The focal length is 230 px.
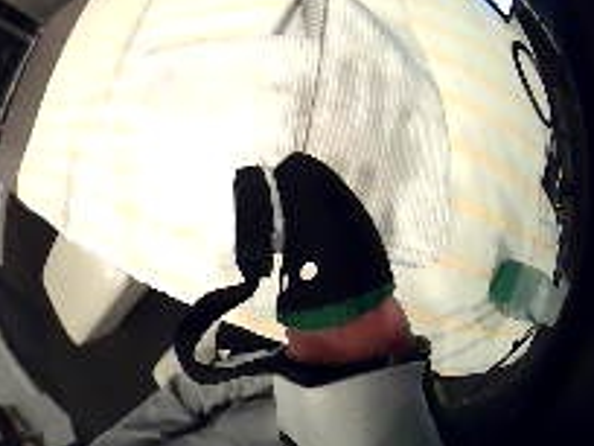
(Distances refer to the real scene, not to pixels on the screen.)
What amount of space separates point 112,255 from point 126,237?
0.154 feet

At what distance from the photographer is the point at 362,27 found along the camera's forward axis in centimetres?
17.8

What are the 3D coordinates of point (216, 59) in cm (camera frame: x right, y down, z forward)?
(-6.8, -16.5, 18.1)

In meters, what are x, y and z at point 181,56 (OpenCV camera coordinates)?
(-0.104, -0.172, 0.170)

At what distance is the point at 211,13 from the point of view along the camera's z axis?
0.249 metres

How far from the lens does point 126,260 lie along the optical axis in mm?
266

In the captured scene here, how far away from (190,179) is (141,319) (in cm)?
99.5

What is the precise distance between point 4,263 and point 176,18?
108.90 inches

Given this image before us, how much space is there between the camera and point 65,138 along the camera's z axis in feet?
0.907

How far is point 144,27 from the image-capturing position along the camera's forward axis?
0.263 meters

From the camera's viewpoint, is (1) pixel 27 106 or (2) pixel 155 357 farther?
(2) pixel 155 357

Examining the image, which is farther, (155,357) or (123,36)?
(155,357)

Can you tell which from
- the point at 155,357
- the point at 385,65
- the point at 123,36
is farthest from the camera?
the point at 155,357

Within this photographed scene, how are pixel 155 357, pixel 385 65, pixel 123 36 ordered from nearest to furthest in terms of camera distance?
pixel 385 65 < pixel 123 36 < pixel 155 357

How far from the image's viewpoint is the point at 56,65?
285 mm

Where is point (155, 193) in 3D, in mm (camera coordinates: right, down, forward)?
(-186, -36, 260)

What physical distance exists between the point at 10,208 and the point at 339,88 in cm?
277.5

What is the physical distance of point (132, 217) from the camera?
264mm

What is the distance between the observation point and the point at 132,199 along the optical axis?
26.4 centimetres

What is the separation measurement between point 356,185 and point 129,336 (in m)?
1.226

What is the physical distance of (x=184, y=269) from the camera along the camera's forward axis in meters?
0.259

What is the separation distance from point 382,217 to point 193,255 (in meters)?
0.211
